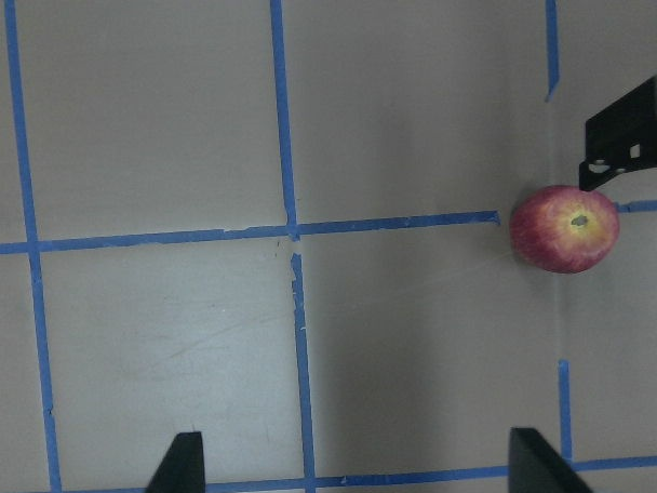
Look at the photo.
[request] Could you work out the full three-part move from my fingertips to the apple?
(a) 18 centimetres to the left, then 6 centimetres up, then 24 centimetres forward
(b) 18 centimetres to the right, then 6 centimetres down, then 24 centimetres forward
(c) 18 centimetres to the left, then 6 centimetres down, then 24 centimetres forward
(d) 18 centimetres to the right, then 6 centimetres up, then 24 centimetres forward
[reply] d
